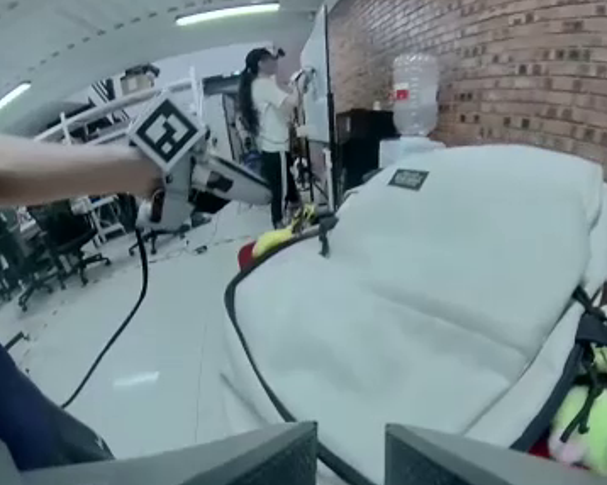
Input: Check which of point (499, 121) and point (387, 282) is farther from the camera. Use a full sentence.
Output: Out of point (499, 121) and point (387, 282), the one further from the camera is point (499, 121).
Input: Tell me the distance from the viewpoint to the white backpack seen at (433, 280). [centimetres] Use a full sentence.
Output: Looking through the camera, the white backpack seen at (433, 280) is about 18.1 centimeters away.
